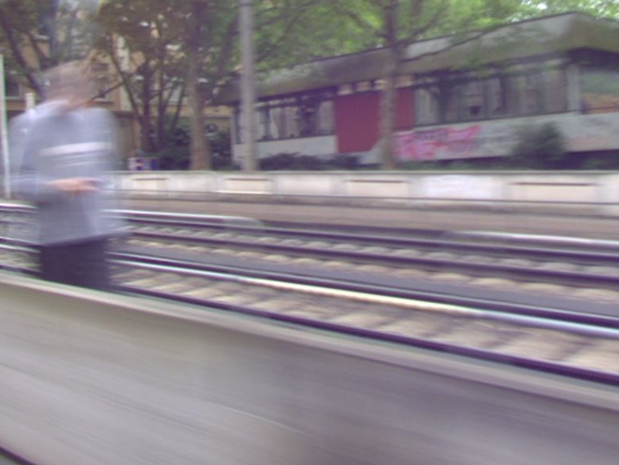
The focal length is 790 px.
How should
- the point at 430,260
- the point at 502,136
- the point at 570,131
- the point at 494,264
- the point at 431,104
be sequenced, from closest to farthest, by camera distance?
the point at 494,264 → the point at 430,260 → the point at 570,131 → the point at 502,136 → the point at 431,104

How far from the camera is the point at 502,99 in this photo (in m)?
36.4

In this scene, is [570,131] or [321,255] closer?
[321,255]

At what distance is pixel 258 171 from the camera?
19382 mm

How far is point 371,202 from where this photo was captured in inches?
667

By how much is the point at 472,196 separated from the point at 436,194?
86 cm

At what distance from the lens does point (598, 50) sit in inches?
1042

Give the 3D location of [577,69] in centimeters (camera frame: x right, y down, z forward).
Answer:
(958, -561, 2695)

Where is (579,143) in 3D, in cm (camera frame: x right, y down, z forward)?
(896, -283, 2530)

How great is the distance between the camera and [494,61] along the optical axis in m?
28.6

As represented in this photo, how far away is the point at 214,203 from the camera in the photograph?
5.87 meters

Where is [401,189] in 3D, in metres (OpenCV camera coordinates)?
(1.95, -0.85, 16.27)

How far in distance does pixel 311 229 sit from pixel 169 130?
144ft

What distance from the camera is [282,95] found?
122 ft

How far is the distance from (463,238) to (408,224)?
133 centimetres

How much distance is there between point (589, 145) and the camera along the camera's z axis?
2493 centimetres

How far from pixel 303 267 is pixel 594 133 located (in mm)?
17692

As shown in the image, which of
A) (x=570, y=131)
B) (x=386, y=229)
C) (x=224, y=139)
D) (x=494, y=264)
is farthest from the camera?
(x=224, y=139)

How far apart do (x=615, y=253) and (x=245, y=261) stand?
195 inches

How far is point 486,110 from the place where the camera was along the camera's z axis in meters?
35.9

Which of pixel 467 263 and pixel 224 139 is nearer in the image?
pixel 467 263

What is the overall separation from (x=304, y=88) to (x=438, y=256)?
25765 millimetres

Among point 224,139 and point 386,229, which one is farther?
point 224,139
